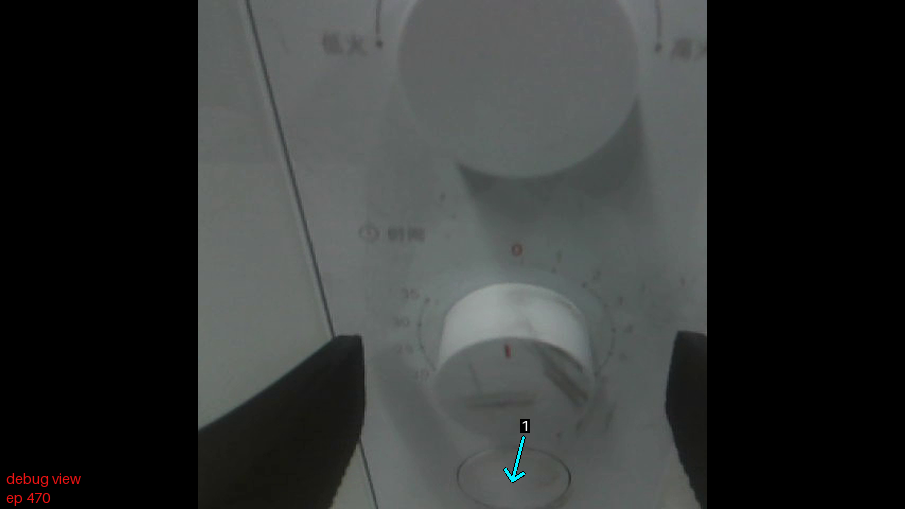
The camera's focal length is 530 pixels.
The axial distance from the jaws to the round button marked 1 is 2.7 cm.
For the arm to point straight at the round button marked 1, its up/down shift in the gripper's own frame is 6.0 cm down.
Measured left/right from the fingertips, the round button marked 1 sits 0.1 cm left.
